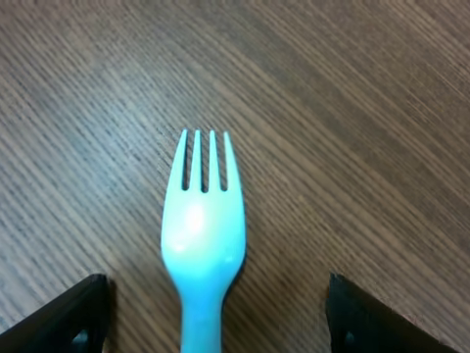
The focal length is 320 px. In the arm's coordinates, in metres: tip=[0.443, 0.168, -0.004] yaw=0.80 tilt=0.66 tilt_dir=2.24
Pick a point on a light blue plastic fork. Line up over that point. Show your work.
Light blue plastic fork: at (203, 227)
Spot straight below the gripper: (216, 289)
Error right in the picture ≈ -0.005 m
Error up in the picture ≈ 0.018 m
Picture right, in the arm's axes = (cos(yaw), sin(yaw)) = (cos(0.80), sin(0.80)) = (0.697, 0.717)
Picture up, in the arm's axes = (-sin(yaw), cos(yaw)) = (-0.717, 0.697)
Move = error right · picture right + error up · picture up = -0.005 · (0.697, 0.717) + 0.018 · (-0.717, 0.697) = (-0.016, 0.009) m
New position = tip + move = (0.443, 0.168) + (-0.016, 0.009) = (0.427, 0.177) m
Length of the move = √((-0.016)² + 0.009²) = 0.018 m
Lined up to begin with (within 0.02 m)? 0.018 < 0.02, so yes
